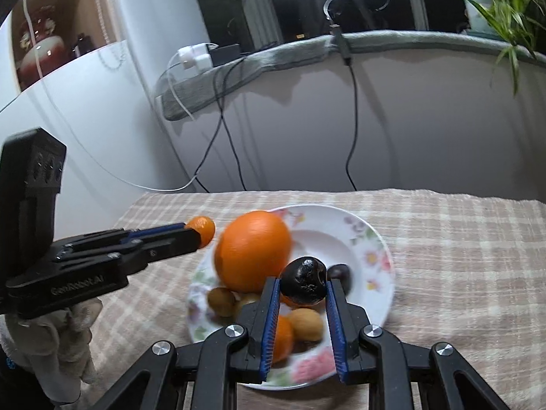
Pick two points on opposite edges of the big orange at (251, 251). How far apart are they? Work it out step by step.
Actual span ≈ 7.2 cm
Edge pixels: (221, 280), (283, 222)
Span in pixels = √((283 − 221)² + (280 − 222)²) = 85 px
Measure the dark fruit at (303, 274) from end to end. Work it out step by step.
Actual span ≈ 2.5 cm
Edge pixels: (303, 257), (303, 305)
Span in pixels = 305 − 257 = 48 px
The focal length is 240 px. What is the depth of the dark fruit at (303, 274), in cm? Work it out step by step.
Distance from the camera = focal length × actual span / span in pixels = 240 × 2.5 / 48 = 12.5 cm
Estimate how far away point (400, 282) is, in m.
0.19
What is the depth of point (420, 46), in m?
0.25
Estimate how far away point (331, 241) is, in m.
0.23
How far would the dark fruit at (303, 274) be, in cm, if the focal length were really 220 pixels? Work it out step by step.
Distance from the camera = focal length × actual span / span in pixels = 220 × 2.5 / 48 = 11.5 cm
